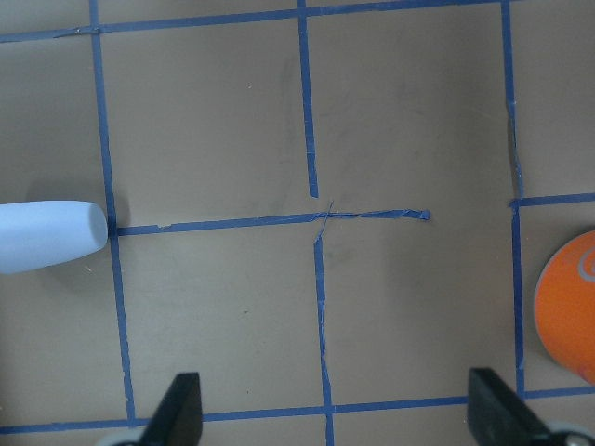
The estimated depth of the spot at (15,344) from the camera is 21.0 in.
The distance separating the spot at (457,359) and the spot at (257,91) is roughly 16.0 in.
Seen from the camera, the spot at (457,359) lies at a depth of 21.0 in.
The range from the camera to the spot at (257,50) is 19.9 in.
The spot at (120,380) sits 21.1 in from the camera.
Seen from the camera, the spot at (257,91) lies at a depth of 20.0 in.
